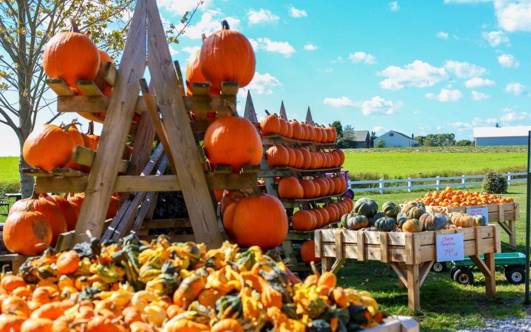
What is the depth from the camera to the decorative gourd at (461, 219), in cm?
635.2
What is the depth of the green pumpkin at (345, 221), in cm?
650.4
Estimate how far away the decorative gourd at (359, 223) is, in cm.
623.0
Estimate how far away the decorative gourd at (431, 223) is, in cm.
582.4
